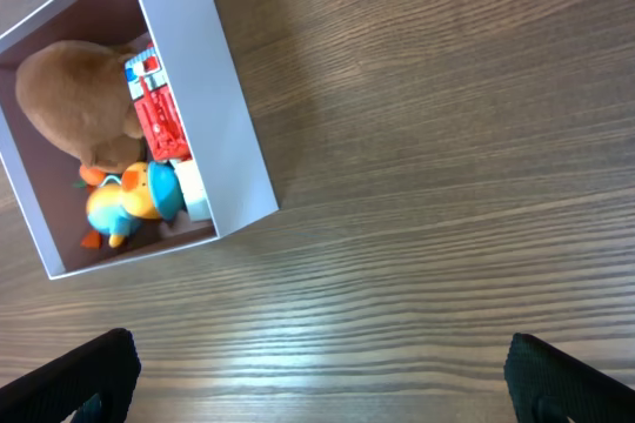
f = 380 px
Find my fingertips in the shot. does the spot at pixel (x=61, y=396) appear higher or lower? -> Lower.
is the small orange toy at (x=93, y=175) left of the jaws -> Yes.
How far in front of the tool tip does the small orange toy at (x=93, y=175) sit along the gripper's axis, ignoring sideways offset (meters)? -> Around 0.251 m.
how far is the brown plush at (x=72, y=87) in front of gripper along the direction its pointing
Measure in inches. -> Around 8.7 in.
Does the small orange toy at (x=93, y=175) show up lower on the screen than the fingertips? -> No.
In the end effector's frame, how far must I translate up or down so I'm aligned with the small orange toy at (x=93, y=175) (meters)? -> Down by 0.042 m.
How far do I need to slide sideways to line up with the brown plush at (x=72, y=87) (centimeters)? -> Left by 18.7 cm.
